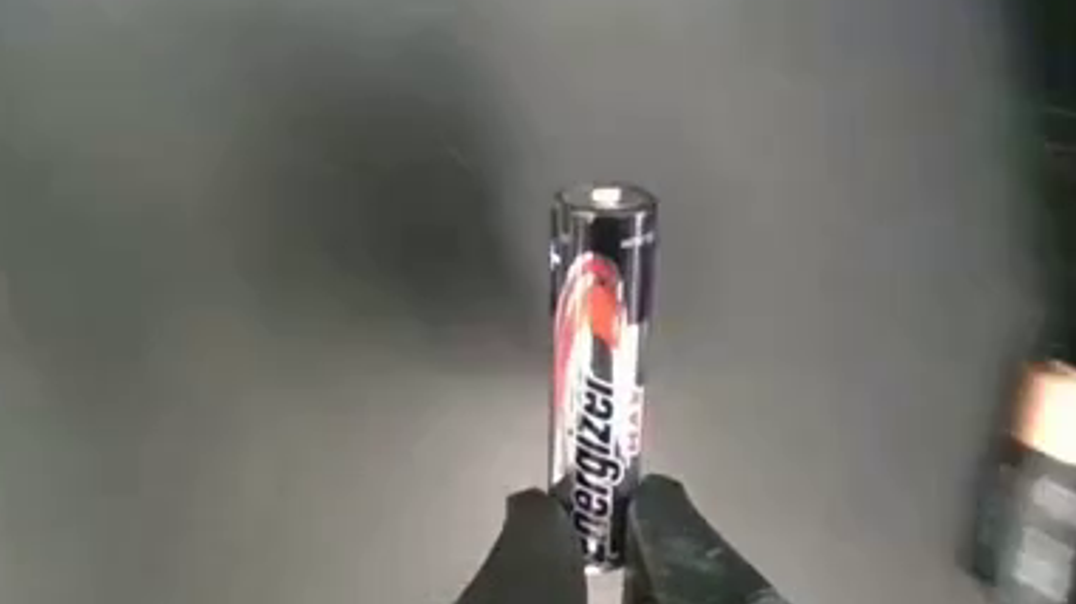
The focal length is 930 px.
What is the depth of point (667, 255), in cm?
12.8
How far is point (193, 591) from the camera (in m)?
0.137
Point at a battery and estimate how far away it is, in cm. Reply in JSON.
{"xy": [605, 213], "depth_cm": 8.6}
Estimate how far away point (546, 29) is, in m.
0.115
